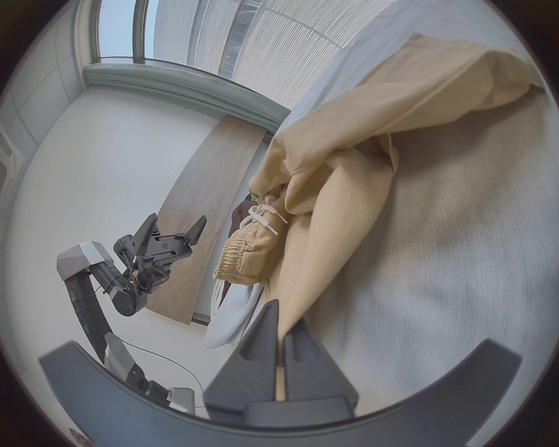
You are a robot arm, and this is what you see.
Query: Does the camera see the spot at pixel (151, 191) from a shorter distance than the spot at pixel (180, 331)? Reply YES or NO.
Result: NO.
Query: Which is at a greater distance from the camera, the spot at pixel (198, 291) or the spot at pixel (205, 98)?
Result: The spot at pixel (205, 98).
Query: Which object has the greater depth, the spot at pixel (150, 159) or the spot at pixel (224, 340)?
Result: The spot at pixel (150, 159).
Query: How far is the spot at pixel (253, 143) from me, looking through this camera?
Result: About 1098 mm.
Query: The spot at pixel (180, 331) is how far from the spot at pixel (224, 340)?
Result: About 733 mm.
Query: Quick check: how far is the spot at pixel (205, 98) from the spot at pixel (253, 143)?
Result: About 558 mm.
